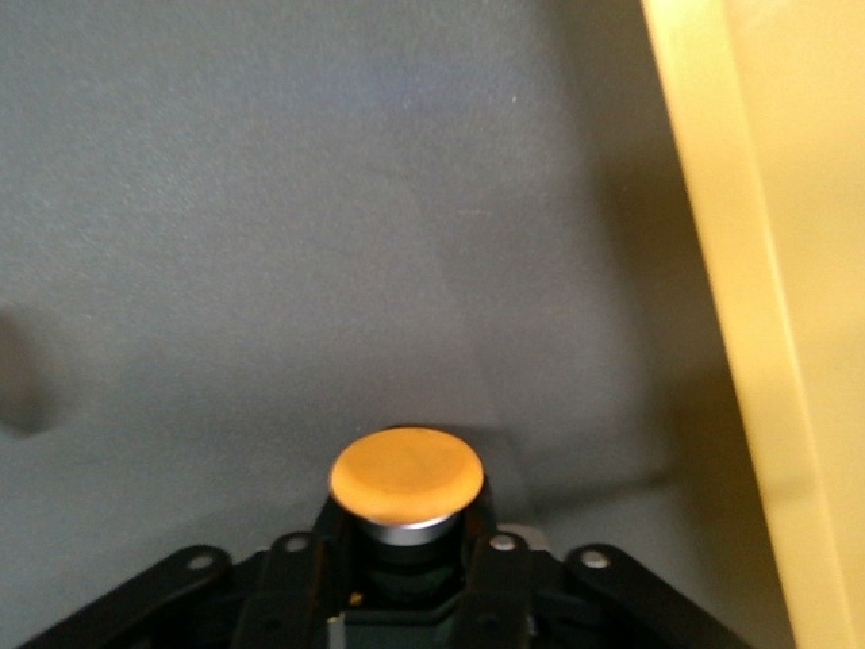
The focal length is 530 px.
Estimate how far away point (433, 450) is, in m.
0.142
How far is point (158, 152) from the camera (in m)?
0.139
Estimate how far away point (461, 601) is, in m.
0.094
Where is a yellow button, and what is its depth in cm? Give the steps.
Position in the image: (400, 476)
Opposite edges: (330, 475), (483, 475)
Apparent size = 483 - 330 = 153 px
Physical size ≈ 3.9 cm
Depth = focal length * physical size / apparent size = 530 * 3.9 / 153 = 13.5 cm
